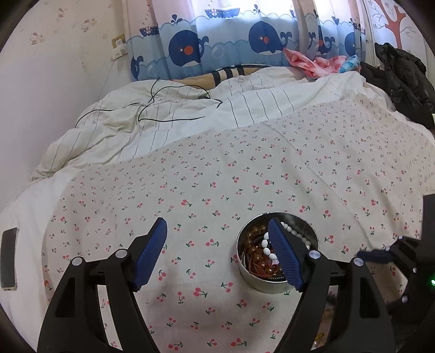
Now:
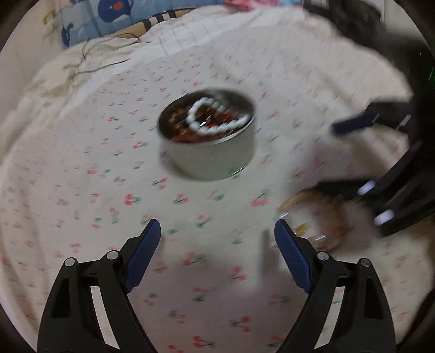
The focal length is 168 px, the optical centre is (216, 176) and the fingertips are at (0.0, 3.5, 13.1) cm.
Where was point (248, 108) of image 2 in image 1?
[312, 236]
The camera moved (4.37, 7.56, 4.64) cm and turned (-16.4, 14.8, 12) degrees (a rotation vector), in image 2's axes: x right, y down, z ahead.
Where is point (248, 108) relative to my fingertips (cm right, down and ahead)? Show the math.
Match in image 1: (312, 236)
Lens distortion: too large to triangulate
Depth ≈ 16.0 cm
Right of the camera ≈ 3.3 cm
Down from the camera ≈ -7.0 cm
Offset = (right, down, depth) − fingertips = (3.3, -7.0, 16.0) − (0.0, 3.5, 13.1) = (3.3, -10.5, 2.9) cm
If I closed now, would that point be between the fingertips? no
